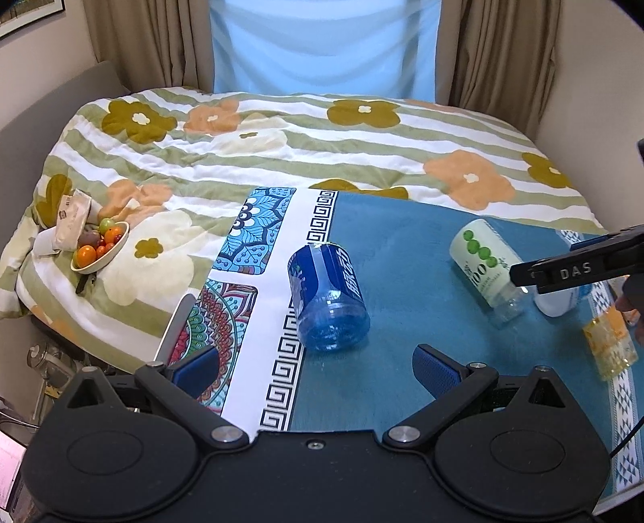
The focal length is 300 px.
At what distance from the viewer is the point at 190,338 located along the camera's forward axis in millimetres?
288

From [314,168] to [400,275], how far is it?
20.67 inches

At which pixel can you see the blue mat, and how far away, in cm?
[402, 250], 36.1 cm

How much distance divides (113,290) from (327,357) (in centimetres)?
55.4

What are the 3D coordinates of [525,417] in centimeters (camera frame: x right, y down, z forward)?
(5.4, 3.4, 5.9)

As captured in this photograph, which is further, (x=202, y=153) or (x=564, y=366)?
(x=202, y=153)

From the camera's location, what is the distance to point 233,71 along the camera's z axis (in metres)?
1.160

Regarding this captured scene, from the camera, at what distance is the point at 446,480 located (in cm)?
4.6

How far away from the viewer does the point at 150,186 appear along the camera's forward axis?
0.770 m

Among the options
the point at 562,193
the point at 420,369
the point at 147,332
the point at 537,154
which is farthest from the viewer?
the point at 537,154

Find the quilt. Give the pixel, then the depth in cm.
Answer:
[281, 153], 81.0 cm

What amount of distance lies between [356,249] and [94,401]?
0.324 m

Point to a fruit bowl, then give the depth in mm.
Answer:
(100, 250), 609 mm

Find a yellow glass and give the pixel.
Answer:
[609,345]

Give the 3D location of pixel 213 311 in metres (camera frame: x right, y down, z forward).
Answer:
(-0.111, 0.030, 0.316)

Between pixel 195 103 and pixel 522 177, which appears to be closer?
pixel 522 177

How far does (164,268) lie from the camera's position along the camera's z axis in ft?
1.907

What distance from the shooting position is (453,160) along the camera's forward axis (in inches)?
30.00

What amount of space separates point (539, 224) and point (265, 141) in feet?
2.627

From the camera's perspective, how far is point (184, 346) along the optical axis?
0.914 ft

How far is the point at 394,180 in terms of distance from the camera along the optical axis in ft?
2.362

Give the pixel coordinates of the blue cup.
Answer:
(328, 297)
